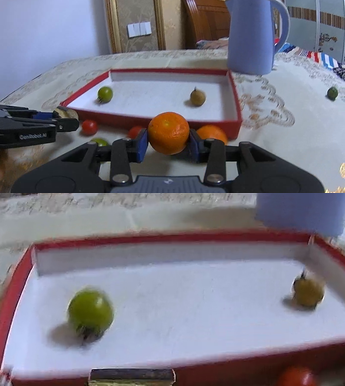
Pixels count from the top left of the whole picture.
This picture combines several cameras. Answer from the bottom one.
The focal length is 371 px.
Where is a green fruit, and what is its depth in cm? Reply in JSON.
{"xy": [90, 310], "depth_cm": 26.5}
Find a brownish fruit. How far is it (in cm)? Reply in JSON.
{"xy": [308, 291], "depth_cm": 30.1}
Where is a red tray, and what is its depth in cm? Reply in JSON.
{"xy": [11, 302], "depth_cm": 27.5}
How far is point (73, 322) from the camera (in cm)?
26.9
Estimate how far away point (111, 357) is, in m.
0.26
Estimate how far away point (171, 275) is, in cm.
36.3
